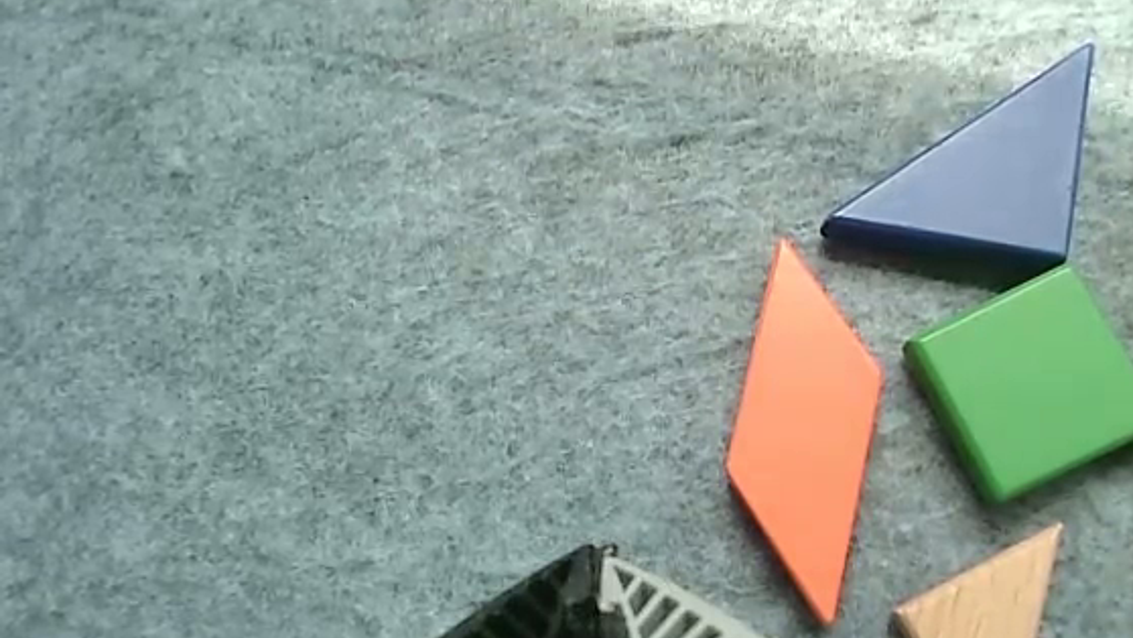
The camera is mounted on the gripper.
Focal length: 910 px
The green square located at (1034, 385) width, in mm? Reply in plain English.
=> In reality, the green square located at (1034, 385) is 36 mm wide.
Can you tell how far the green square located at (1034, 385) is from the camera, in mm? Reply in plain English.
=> The camera is separated from the green square located at (1034, 385) by 172 mm.
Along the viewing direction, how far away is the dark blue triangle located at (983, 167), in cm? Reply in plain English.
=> The distance between the lens and the dark blue triangle located at (983, 167) is 18.1 cm.
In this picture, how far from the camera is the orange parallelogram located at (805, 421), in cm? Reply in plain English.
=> The orange parallelogram located at (805, 421) lies at roughly 17.3 cm from the camera.
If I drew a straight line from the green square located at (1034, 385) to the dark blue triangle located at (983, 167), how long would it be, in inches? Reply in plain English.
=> The green square located at (1034, 385) and the dark blue triangle located at (983, 167) sit about 1.8 in from each other.
